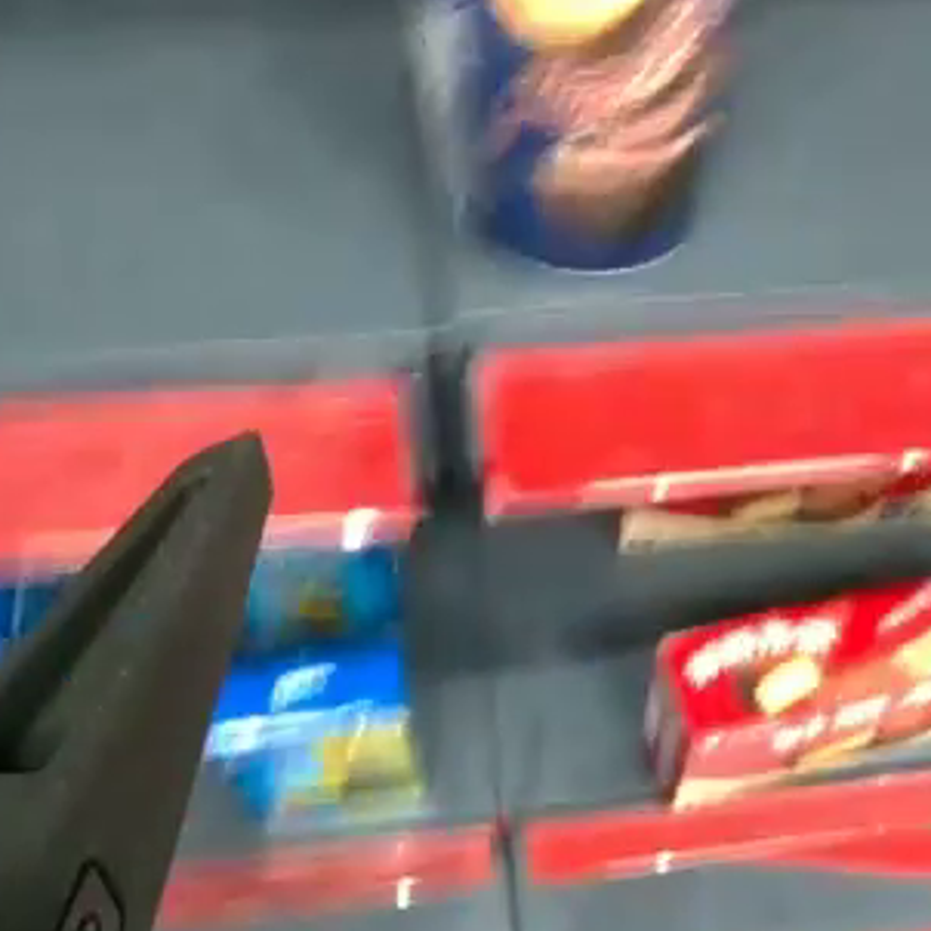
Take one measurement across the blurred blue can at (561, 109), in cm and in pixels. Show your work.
Physical size ≈ 6.5 cm
Opposite edges: (423, 109), (710, 109)
Size in pixels = 710 - 423 = 287 px
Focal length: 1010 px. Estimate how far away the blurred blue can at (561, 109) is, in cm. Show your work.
Distance from the camera = focal length · physical size / size in pixels = 1010 · 6.5 / 287 = 22.9 cm
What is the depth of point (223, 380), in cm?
24.1
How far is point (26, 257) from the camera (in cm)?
25.6
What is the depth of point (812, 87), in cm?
29.2
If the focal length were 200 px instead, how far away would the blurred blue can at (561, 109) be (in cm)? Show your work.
Distance from the camera = focal length · physical size / size in pixels = 200 · 6.5 / 287 = 4.5 cm
